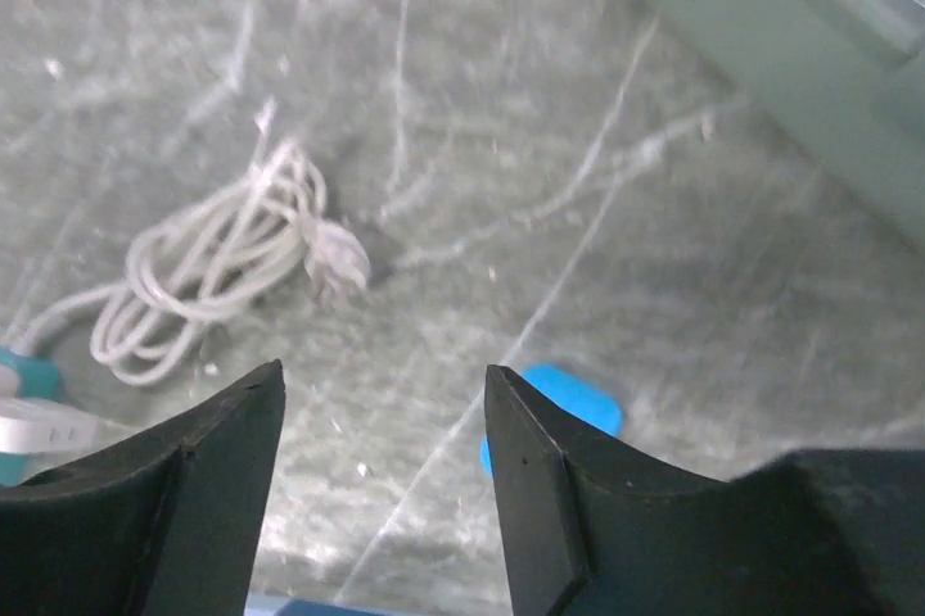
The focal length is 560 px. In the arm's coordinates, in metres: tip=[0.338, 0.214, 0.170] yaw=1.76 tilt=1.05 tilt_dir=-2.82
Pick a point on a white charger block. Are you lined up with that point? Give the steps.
White charger block: pixel (1, 424)
Going straight down, the gripper lands at: (468, 387)
Gap right in the image ≈ -0.213 m
Gap up in the image ≈ -0.019 m
Image right, in the arm's axes = (cos(yaw), sin(yaw)) = (cos(1.76), sin(1.76)) = (-0.188, 0.982)
Image up, in the arm's axes = (-sin(yaw), cos(yaw)) = (-0.982, -0.188)
Move = gap right × image right + gap up × image up = -0.213 × (-0.188, 0.982) + (-0.019) × (-0.982, -0.188) = (0.059, -0.206) m
New position = tip + move = (0.338, 0.214) + (0.059, -0.206) = (0.397, 0.008) m
Distance to move = √(0.059² + (-0.206)²) = 0.214 m
Lined up (within 0.02 m)? 0.214 ≥ 0.02, so no
